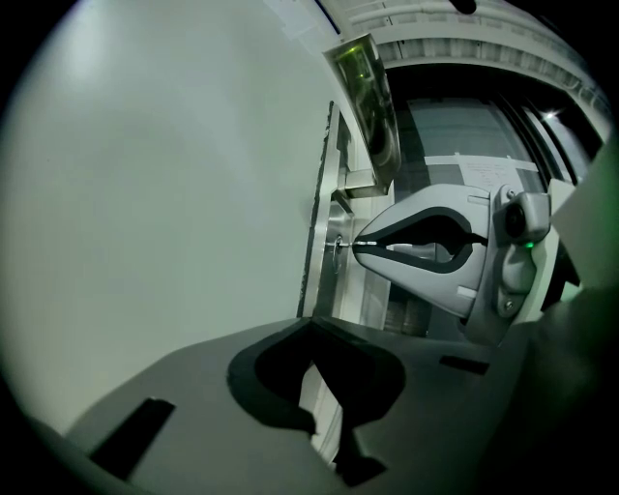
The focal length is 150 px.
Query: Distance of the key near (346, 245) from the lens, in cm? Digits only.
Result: 15.5
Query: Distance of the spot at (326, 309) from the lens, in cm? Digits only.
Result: 13.2
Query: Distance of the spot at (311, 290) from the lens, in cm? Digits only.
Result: 11.6
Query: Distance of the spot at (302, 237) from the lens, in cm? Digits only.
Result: 11.4
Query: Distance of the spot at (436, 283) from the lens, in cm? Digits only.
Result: 8.3
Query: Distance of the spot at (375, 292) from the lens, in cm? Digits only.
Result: 20.4
